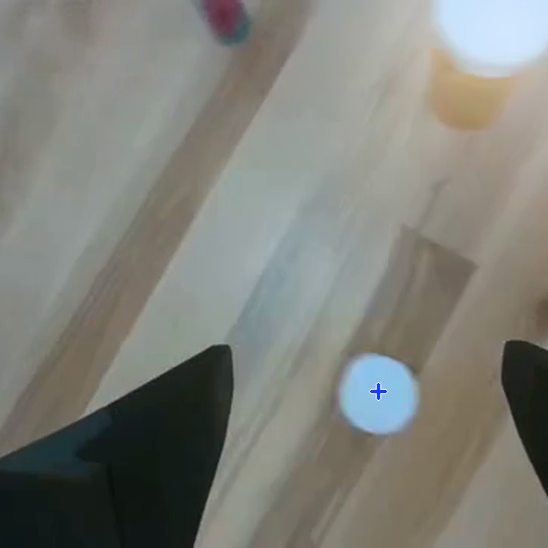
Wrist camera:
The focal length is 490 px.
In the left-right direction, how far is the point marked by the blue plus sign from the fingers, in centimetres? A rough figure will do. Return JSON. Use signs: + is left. {"left_cm": -1}
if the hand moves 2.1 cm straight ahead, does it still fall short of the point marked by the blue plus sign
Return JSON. {"estimate": true}
